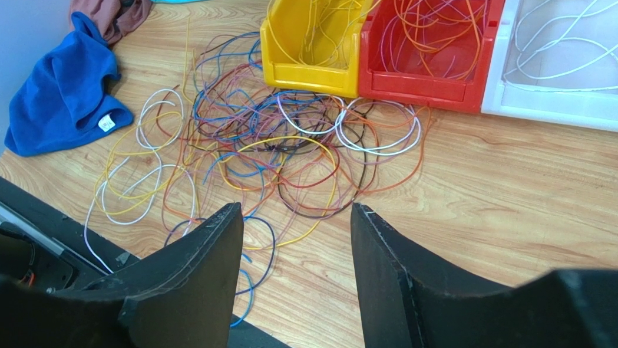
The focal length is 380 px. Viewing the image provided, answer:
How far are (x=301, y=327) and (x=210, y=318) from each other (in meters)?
0.28

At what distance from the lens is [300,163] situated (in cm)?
43.0

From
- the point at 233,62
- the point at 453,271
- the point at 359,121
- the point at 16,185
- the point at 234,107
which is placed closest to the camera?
the point at 453,271

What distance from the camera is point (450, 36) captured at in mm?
429

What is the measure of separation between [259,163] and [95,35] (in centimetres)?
44.1

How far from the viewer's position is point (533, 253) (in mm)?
317

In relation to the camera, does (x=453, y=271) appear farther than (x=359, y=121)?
No

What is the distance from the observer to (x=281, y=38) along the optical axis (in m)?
0.44

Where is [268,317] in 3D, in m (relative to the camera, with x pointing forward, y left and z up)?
(0.369, 0.040, -0.139)

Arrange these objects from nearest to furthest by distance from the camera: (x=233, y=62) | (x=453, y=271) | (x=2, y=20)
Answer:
(x=453, y=271) → (x=233, y=62) → (x=2, y=20)

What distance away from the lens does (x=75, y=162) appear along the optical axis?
57.5cm

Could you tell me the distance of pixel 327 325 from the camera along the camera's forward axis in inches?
13.69

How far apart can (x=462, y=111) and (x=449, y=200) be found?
0.278ft

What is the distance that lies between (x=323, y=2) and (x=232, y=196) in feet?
0.92

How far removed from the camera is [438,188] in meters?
0.37

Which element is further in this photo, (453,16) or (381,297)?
(453,16)

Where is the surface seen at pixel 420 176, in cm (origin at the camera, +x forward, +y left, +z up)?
(37.7, -10.9, -0.3)

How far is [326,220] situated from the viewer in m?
0.39

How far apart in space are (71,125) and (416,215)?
552 millimetres

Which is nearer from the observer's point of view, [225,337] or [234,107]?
[225,337]

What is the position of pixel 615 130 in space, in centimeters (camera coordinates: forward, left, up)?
(31.0, -24.6, 3.5)

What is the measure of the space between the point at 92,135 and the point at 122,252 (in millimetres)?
217

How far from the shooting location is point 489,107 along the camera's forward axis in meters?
0.34
